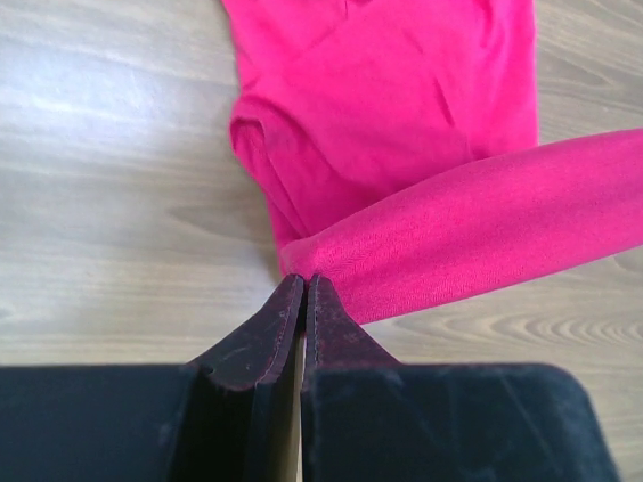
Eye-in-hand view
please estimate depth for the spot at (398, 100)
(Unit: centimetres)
29.0 centimetres

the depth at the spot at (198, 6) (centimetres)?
25.1 centimetres

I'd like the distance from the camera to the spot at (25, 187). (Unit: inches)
9.6 inches

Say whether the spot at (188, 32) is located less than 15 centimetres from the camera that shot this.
No

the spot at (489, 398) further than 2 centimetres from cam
Yes

